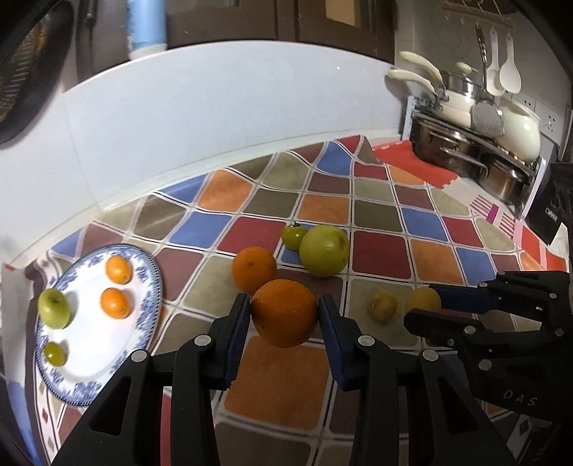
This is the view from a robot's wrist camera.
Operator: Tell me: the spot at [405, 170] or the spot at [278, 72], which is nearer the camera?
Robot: spot at [278, 72]
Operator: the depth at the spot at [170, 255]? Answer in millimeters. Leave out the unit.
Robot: 239
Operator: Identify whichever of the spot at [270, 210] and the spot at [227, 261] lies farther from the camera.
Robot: spot at [270, 210]
